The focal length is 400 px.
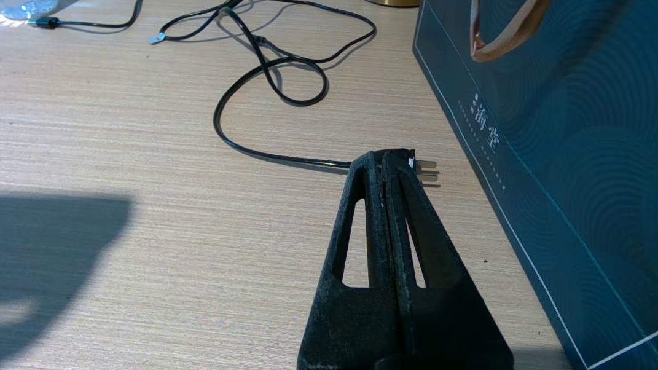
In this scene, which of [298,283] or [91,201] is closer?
[298,283]

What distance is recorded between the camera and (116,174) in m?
0.296

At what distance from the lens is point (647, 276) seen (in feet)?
0.483

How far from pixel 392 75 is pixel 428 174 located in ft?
0.381

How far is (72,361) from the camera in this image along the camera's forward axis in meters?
0.212

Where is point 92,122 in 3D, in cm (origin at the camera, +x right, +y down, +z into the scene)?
(-19.5, -5.2, 33.4)

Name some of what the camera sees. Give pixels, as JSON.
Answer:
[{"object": "black plug", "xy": [424, 173]}]

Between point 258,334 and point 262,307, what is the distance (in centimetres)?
1.5

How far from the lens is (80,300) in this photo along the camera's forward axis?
0.767 feet

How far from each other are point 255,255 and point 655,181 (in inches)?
7.99

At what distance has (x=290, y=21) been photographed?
0.420 meters

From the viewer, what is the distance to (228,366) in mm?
207

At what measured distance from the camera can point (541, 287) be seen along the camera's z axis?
8.71 inches

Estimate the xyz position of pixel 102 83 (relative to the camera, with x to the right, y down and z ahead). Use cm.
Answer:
(-20.6, -9.3, 36.7)

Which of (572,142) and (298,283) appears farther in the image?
(298,283)

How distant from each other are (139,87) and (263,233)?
20.1cm

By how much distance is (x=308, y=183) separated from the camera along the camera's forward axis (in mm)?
284
